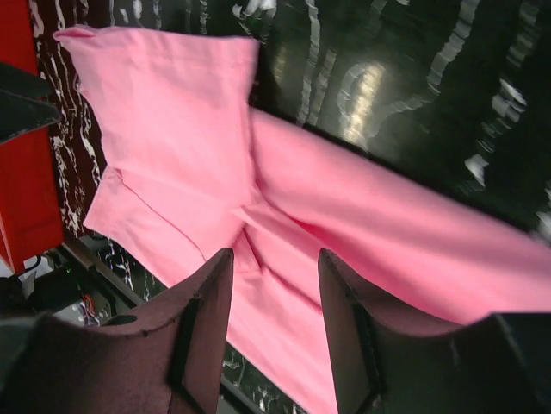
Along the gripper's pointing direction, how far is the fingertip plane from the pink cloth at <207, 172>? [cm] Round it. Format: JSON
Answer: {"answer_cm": 10}
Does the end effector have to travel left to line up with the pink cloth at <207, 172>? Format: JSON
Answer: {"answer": true}
